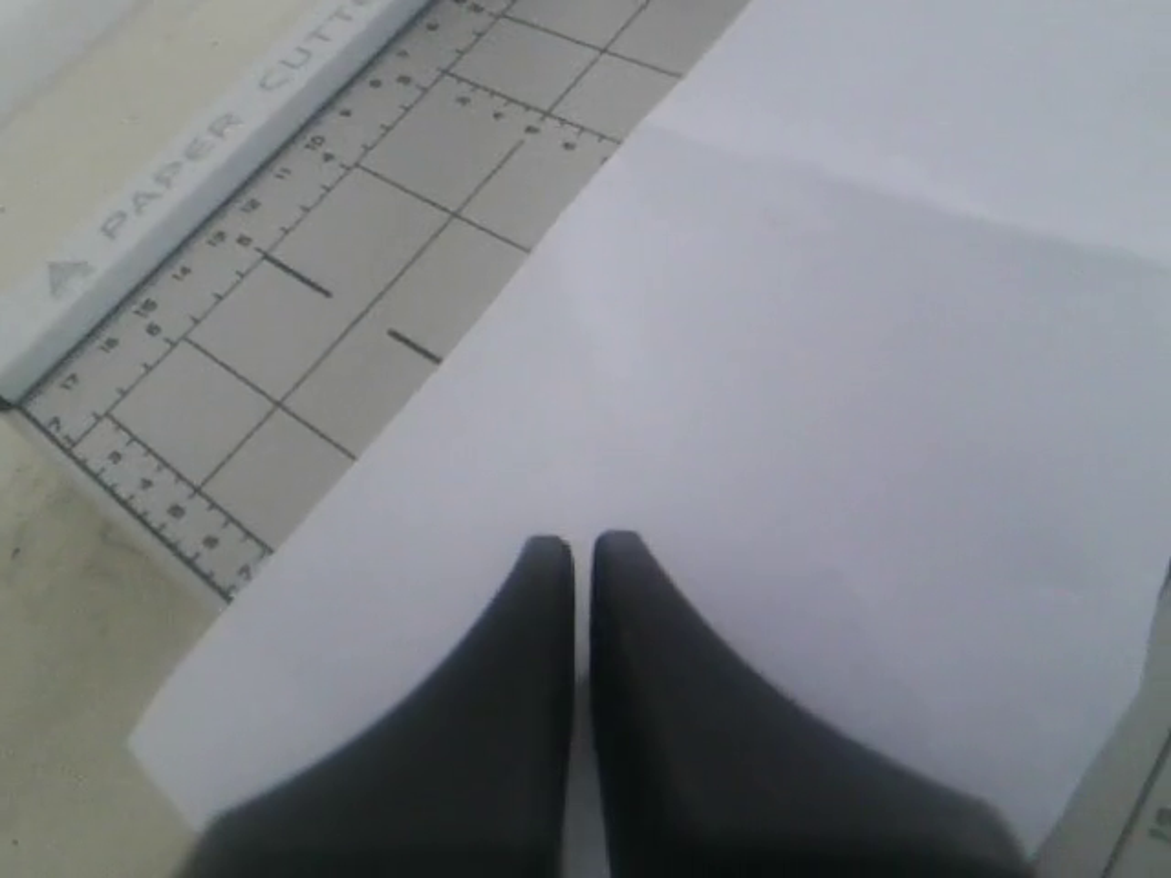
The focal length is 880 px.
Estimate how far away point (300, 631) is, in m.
0.140
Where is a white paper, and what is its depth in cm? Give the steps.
Position in the image: (871, 406)
Endpoints: (469, 335), (1049, 828)
Apparent size = sqrt((1049 - 469)**2 + (828 - 335)**2) = 761 px
Physical size ~ 11.2 cm
Distance from the camera = focal length * physical size / apparent size = 880 * 11.2 / 761 = 13.0 cm
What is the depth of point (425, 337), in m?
0.163
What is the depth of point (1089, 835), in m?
0.104
